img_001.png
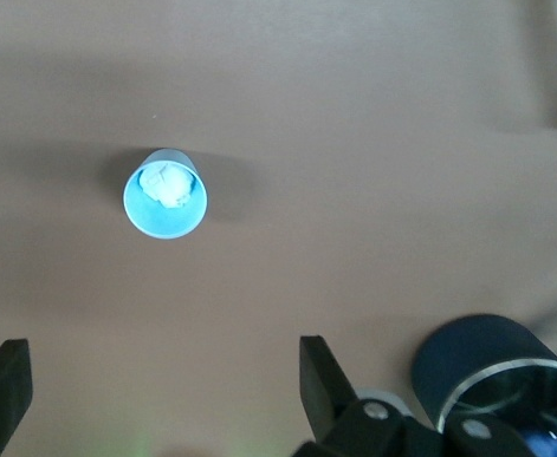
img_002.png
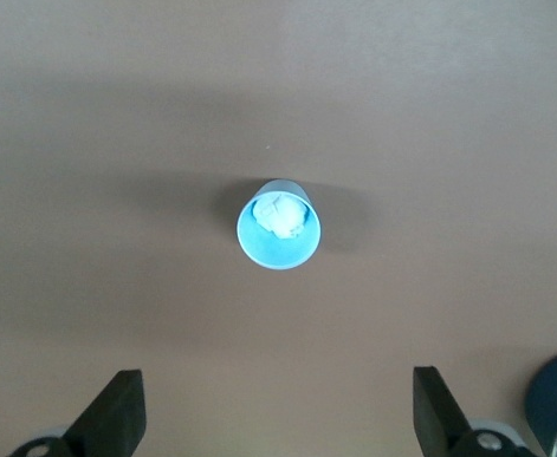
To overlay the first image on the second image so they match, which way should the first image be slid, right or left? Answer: Right
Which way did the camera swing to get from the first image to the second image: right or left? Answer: Left
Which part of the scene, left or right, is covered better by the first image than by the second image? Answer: Right
